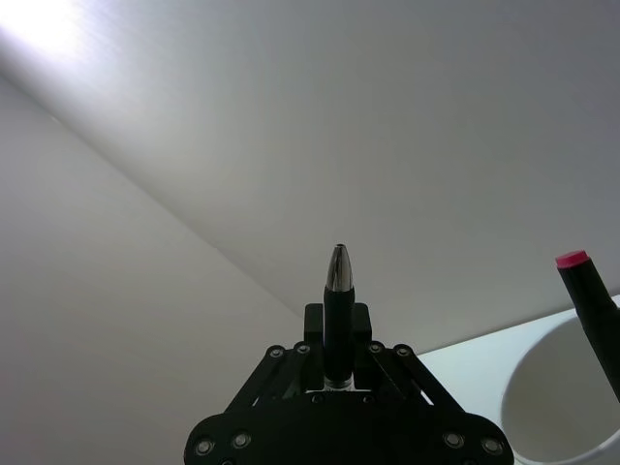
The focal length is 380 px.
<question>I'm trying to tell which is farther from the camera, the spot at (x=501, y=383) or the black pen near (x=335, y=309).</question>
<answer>The spot at (x=501, y=383).</answer>
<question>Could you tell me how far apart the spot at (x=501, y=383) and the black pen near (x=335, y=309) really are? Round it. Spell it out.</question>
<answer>Thirty-eight centimetres.</answer>
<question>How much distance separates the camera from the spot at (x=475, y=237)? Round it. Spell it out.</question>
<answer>Forty-three centimetres.</answer>
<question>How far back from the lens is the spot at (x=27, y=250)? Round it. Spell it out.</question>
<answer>Seventy-eight centimetres.</answer>
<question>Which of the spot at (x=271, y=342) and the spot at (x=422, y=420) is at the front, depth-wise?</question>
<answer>The spot at (x=422, y=420).</answer>
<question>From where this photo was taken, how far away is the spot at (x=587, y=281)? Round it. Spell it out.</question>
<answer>Eighteen centimetres.</answer>
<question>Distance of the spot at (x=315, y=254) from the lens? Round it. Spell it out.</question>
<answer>Sixty-seven centimetres.</answer>
